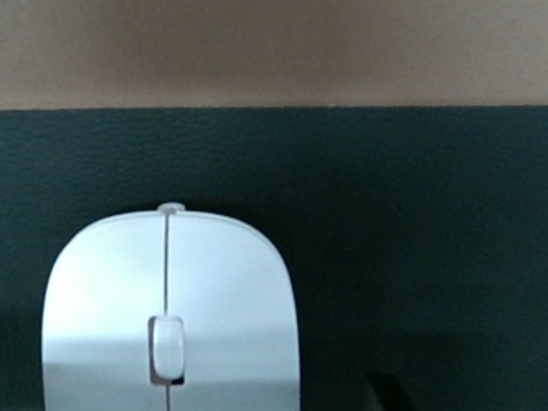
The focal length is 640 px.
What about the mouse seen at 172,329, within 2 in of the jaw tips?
Yes

